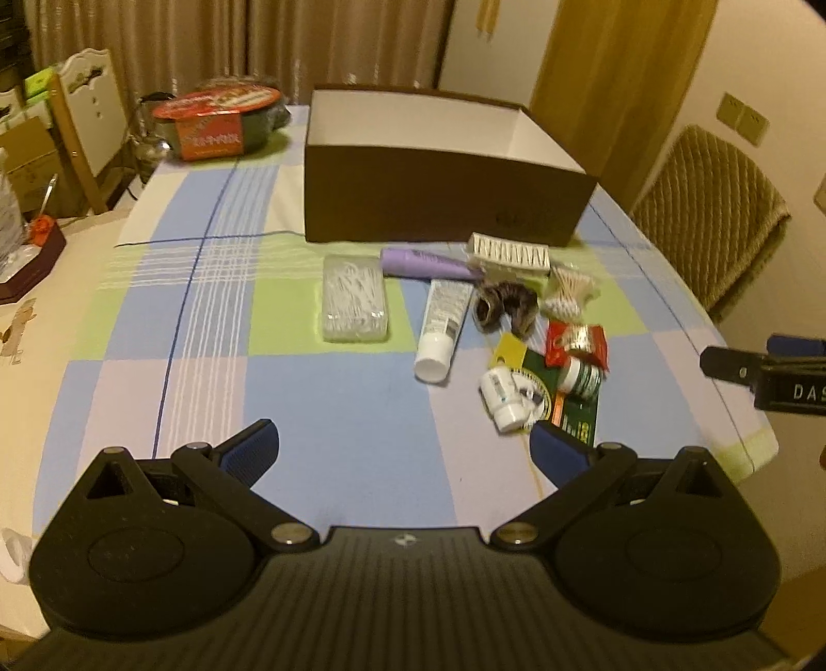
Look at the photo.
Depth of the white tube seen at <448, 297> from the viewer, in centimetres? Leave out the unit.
37

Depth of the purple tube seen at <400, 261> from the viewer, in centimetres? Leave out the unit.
38

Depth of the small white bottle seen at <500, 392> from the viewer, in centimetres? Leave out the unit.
29

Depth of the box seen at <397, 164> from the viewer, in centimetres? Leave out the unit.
35

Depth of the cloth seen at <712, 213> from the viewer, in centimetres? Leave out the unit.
72

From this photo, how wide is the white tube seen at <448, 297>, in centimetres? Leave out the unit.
3

